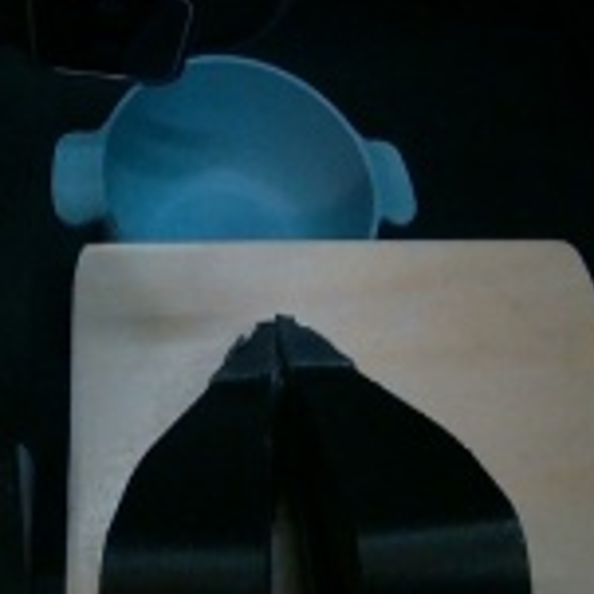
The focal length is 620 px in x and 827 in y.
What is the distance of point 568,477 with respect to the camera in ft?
0.503

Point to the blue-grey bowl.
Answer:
[234, 163]

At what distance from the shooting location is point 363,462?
0.089m

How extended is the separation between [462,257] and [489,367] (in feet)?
0.089

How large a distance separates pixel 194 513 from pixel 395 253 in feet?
0.361

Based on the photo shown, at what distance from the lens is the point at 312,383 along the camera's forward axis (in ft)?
0.362

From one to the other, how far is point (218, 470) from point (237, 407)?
17 mm

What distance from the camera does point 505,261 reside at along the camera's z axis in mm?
182

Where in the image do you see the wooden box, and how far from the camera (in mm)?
(525,458), 153 mm

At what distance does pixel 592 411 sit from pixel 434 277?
47 millimetres

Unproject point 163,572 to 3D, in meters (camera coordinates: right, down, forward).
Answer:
(-0.016, 0.024, 0.071)

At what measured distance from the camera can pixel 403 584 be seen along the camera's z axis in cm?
7.3

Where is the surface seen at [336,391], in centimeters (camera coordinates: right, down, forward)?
(0.7, 1.2, 10.7)

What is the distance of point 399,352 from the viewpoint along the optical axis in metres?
0.161

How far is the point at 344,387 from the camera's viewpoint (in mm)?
108

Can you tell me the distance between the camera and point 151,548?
0.073 meters
